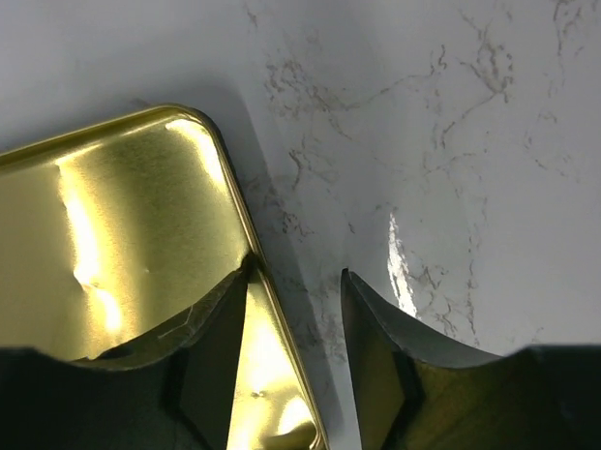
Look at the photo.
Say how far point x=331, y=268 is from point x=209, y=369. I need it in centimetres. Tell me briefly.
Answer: It's about 7 cm.
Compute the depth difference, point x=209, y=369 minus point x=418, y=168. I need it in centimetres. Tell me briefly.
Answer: Approximately -5 cm.
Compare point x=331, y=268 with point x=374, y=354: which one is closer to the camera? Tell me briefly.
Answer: That's point x=374, y=354.
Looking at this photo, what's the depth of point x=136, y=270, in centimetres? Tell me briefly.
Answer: I'd say 16 cm.
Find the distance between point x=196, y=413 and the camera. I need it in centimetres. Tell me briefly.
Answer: 8 cm or so.
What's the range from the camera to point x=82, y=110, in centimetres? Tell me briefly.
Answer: Maybe 14 cm.
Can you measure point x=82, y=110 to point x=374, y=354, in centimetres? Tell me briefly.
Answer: I'd say 13 cm.
